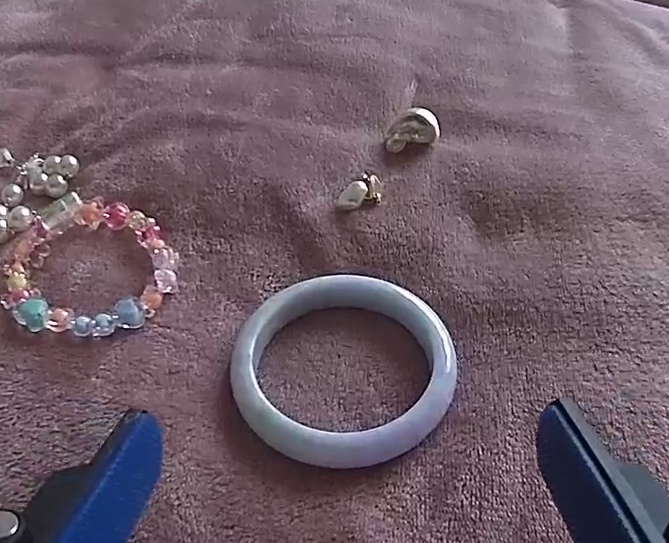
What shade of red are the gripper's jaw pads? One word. Blue
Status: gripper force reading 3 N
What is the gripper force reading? The gripper force reading is 3 N.
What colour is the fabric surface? Dusty pink or mauve
What is the true 3D distance from the earrings near x=413, y=129 to the pearls near x=13, y=193? Round it. 20 cm
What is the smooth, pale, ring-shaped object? A bangle
